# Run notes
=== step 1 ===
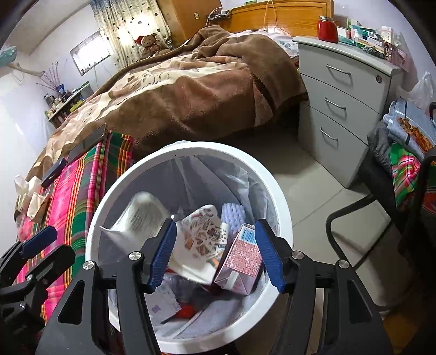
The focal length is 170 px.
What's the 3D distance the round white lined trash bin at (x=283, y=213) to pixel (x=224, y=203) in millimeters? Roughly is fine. 139
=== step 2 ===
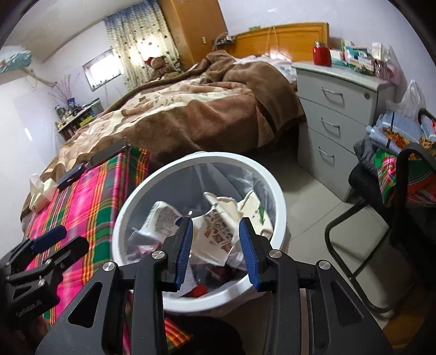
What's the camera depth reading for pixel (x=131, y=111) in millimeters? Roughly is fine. 967
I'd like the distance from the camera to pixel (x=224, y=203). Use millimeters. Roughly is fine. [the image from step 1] 262
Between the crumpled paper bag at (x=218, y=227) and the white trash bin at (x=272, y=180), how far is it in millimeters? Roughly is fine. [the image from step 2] 104
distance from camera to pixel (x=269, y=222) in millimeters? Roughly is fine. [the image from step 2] 168
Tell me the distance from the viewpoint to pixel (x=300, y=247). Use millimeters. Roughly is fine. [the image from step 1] 541
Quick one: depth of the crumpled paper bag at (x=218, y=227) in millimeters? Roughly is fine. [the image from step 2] 244
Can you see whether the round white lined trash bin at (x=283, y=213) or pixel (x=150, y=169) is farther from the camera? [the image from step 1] pixel (x=150, y=169)
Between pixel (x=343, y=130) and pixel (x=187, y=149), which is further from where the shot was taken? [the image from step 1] pixel (x=343, y=130)
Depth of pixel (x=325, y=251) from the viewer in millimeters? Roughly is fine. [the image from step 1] 496
